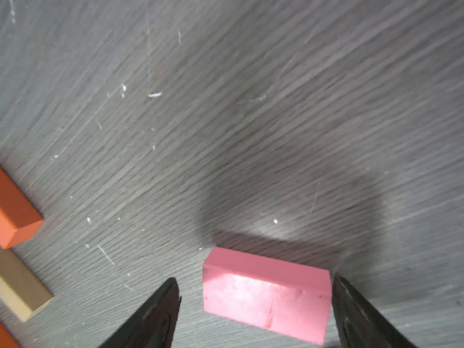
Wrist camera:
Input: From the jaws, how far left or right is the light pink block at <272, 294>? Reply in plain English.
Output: 5mm right or so.
